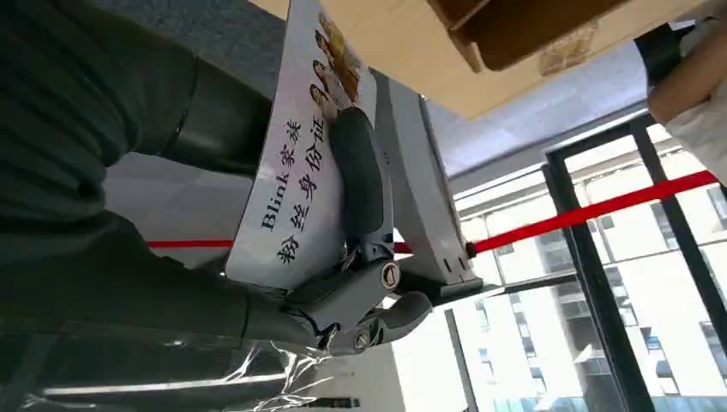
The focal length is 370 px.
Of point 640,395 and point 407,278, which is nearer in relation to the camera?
point 407,278

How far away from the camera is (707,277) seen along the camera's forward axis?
8.989ft

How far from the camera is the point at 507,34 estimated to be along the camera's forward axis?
197mm

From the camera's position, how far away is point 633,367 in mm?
2941

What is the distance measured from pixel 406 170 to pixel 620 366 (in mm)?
2914

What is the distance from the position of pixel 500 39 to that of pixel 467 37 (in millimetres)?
17

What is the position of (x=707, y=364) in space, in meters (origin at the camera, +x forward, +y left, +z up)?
(2.750, -2.565, -1.162)

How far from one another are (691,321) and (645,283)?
38.0 centimetres

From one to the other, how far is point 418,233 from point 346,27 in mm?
971

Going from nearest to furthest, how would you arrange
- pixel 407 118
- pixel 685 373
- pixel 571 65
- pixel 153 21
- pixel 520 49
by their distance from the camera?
pixel 520 49 < pixel 571 65 < pixel 153 21 < pixel 407 118 < pixel 685 373

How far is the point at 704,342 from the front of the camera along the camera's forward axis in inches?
109.04

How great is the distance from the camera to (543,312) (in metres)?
3.634

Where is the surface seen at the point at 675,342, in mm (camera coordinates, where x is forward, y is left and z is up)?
(2885, -2451, -1048)

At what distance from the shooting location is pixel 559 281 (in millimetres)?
3508

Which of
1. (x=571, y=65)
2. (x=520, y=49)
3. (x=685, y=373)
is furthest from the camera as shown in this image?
(x=685, y=373)

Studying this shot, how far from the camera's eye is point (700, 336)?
9.129 ft

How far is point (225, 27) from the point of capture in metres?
1.231

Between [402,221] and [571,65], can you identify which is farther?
[402,221]

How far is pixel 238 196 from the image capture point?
2.968 meters

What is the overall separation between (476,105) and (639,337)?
350.4cm

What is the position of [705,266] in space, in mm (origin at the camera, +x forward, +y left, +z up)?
(2766, -2568, -436)

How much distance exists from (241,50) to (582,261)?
3.178 m

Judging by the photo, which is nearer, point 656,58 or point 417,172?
point 656,58
